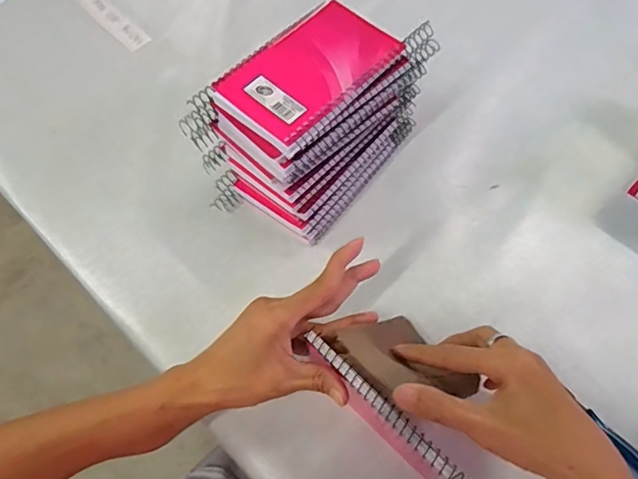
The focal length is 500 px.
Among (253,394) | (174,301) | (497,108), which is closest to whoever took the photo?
(253,394)

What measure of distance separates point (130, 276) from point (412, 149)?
296 mm

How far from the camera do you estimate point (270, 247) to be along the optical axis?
0.459 metres

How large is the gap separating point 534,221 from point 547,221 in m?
0.013

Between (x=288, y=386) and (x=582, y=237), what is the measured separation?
310 mm

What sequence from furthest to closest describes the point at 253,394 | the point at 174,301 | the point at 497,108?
the point at 497,108 → the point at 174,301 → the point at 253,394

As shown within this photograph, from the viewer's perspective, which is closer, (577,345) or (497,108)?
(577,345)

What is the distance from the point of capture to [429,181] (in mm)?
487

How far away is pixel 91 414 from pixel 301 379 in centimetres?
14.6

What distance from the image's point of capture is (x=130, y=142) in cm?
53.6

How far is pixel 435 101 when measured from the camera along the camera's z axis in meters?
0.526

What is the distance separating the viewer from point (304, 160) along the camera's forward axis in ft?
1.267

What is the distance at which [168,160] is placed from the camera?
0.514 meters

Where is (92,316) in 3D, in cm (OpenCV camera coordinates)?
(-61.1, 21.3, 136.1)

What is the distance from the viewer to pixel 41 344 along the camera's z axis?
1348mm

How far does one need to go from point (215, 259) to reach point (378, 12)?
0.357 meters

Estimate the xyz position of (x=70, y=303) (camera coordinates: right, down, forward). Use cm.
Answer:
(-68.1, 18.2, 138.8)

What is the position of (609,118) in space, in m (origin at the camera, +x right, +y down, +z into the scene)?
(0.299, -0.122, 0.516)

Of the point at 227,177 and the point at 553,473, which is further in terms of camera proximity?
the point at 227,177

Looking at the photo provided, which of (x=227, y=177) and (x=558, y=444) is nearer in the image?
(x=558, y=444)

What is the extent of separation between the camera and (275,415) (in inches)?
15.23

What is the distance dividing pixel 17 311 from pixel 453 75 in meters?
1.366

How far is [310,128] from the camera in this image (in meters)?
0.372
